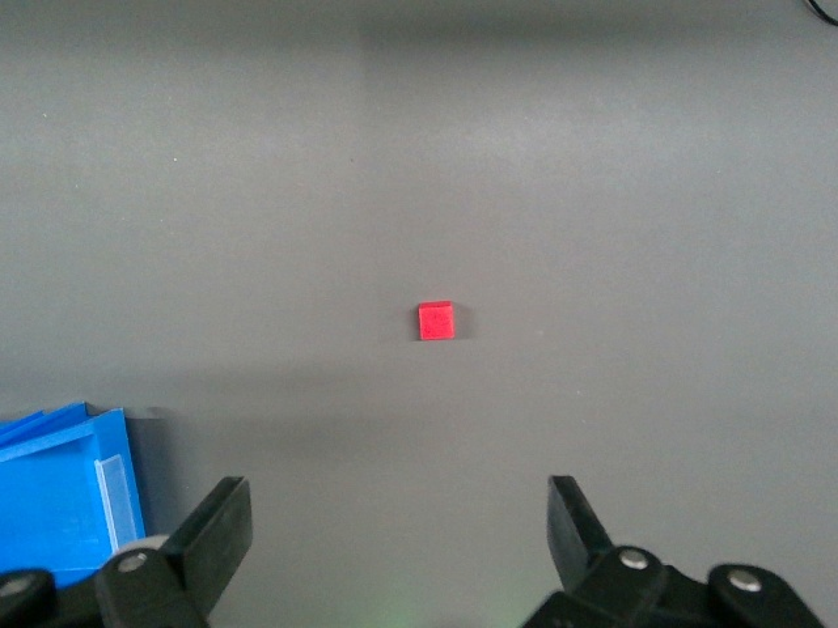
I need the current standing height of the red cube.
0.031 m
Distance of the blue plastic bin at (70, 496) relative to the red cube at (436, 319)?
0.528 m
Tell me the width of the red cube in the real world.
0.038 m
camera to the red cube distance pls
0.561 m
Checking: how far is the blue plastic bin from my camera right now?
0.645 m
